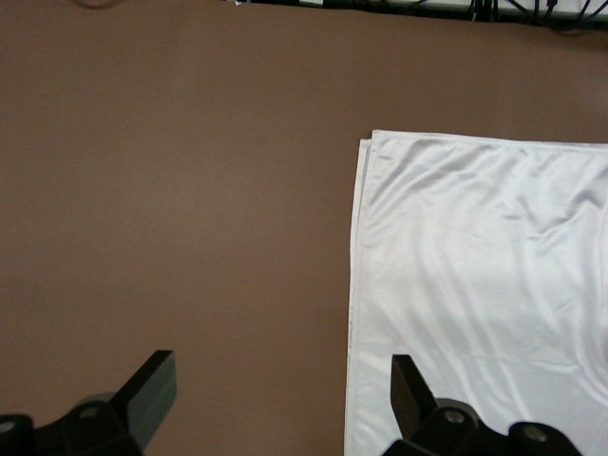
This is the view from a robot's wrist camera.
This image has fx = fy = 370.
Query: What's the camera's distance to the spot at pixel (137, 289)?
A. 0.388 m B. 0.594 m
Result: B
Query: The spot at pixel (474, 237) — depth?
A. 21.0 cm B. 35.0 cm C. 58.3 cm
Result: C
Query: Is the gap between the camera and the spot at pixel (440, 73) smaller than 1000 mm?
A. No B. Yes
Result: B
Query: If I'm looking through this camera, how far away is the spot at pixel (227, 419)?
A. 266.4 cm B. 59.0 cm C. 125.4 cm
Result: B
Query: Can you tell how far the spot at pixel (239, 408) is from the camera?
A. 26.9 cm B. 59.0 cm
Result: B
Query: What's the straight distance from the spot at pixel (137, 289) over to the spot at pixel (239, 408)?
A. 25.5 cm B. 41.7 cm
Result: A
